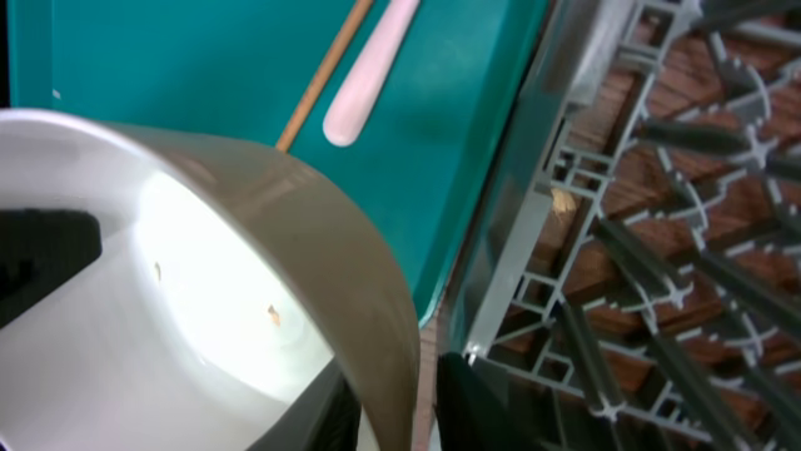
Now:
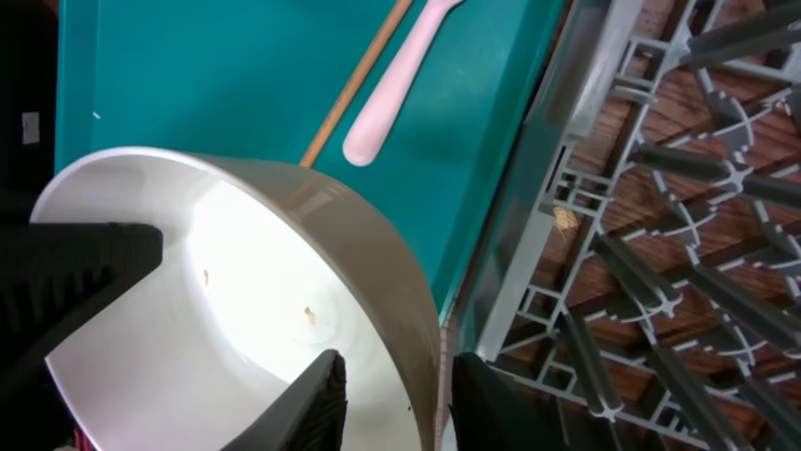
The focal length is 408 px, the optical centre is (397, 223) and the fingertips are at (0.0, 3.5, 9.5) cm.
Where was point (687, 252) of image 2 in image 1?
[693, 236]
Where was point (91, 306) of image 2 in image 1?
[10, 307]
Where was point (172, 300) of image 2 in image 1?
[118, 296]
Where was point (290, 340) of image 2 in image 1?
[256, 341]
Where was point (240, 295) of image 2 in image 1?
[197, 290]
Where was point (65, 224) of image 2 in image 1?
out of view
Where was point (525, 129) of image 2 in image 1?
[519, 104]
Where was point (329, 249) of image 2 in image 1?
[274, 251]
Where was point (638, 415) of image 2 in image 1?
[637, 406]
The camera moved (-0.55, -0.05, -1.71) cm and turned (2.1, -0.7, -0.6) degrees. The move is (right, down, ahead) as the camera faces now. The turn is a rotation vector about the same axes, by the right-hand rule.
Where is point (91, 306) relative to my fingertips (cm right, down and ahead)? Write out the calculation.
In image 1: (10, 307)
Lens distortion: small
Without the rotation = (10, 307) rotated by (-2.1, 0.7, 0.6) degrees = (15, 318)
Disparity in x = 15 - 91 = -76 px
Pixels from centre = 15 - 397 = -382 px
Depth = (focal length * move right - pixels from centre * move ahead) / disparity = (408 * (-0.55) - (-382) * (-1.71)) / (-76) = (-224.4 - 653.22) / (-76) = -877.62 / (-76) = 11.5 cm
Right of the camera = (x - centre x) * depth / focal length = (91 - 397) * 11.5 / 408 = -8.6 cm
Down from the camera = (y - centre y) * depth / focal length = (306 - 223) * 11.5 / 408 = 2.3 cm
Offset = (right, down, depth) - fingertips = (-8.6, 2.3, 11.5) - (0.0, 3.5, 9.5) = (-8.6, -1.2, 2.0) cm
If I closed now, would that point be between the fingertips? no
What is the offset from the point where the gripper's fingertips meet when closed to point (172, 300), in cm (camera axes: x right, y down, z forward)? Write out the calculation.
In image 1: (118, 296)
Lens distortion: small
Without the rotation = (118, 296) rotated by (-2.1, 0.7, 0.6) degrees = (122, 308)
Disparity in x = 122 - 172 = -50 px
Pixels from centre = 122 - 397 = -275 px
Depth = (focal length * move right - pixels from centre * move ahead) / disparity = (408 * (-0.55) - (-275) * (-1.71)) / (-50) = (-224.4 - 470.25) / (-50) = -694.65 / (-50) = 13.9 cm
Right of the camera = (x - centre x) * depth / focal length = (172 - 397) * 13.9 / 408 = -7.7 cm
Down from the camera = (y - centre y) * depth / focal length = (300 - 223) * 13.9 / 408 = 2.6 cm
Offset = (right, down, depth) - fingertips = (-7.7, 2.6, 13.9) - (0.0, 3.5, 9.5) = (-7.7, -0.9, 4.4) cm
If I closed now, would that point be between the fingertips? no
